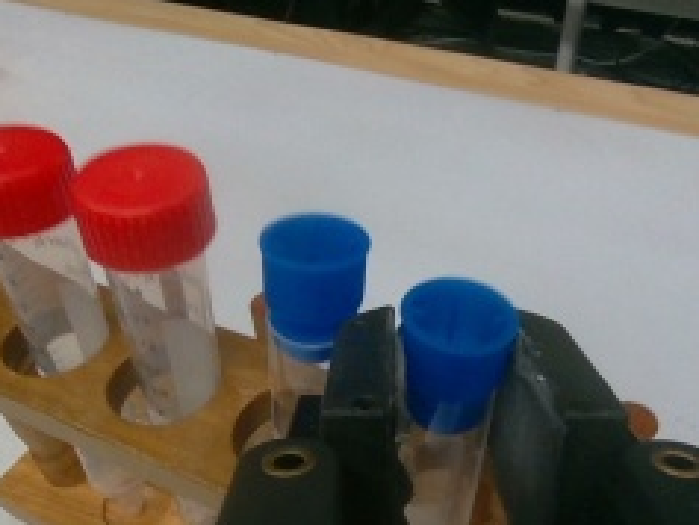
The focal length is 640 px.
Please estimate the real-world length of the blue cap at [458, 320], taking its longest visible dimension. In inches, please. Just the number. 0.8
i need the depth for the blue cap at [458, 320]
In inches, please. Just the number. 3.4
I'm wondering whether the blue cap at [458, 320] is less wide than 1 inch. yes
